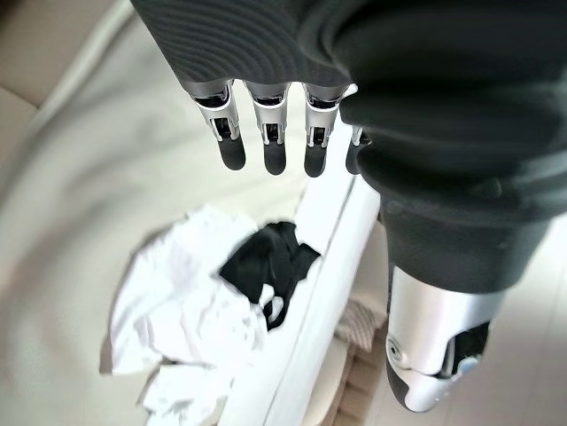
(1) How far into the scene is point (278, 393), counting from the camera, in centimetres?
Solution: About 101.7 centimetres from the camera.
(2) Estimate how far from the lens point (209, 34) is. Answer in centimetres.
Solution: 7.1 centimetres.
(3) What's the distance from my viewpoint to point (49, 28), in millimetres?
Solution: About 376 millimetres.
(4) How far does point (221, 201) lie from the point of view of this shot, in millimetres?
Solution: About 473 millimetres from the camera.
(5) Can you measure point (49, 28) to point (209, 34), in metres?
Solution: 0.500 metres or so.
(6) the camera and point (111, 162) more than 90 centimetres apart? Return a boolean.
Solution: False
